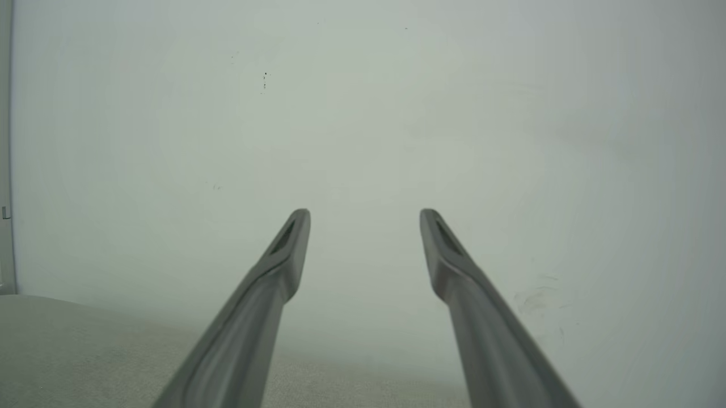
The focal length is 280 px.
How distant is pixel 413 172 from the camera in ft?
1.947

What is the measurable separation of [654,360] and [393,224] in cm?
62.5

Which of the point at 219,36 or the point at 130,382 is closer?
the point at 130,382

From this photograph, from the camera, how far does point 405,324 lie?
611mm

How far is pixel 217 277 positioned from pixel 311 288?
0.234 m

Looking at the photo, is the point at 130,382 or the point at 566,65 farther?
the point at 566,65

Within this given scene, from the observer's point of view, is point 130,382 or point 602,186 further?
point 602,186

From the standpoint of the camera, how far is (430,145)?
23.08 inches

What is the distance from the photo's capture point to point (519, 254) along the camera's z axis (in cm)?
57.7

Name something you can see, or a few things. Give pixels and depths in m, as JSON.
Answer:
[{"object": "wall", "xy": [169, 142], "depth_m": 0.660}]

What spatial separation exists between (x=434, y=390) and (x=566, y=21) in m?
0.732

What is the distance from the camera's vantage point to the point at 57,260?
73.0 centimetres

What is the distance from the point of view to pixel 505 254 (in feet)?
1.904

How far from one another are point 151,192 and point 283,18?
52.2 cm

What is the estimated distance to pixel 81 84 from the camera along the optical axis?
0.679 m

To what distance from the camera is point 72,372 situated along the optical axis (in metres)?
0.352

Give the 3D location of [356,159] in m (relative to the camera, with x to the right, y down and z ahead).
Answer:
(-0.010, -0.090, 0.607)

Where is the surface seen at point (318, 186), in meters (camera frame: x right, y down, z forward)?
(-0.095, -0.033, 0.621)
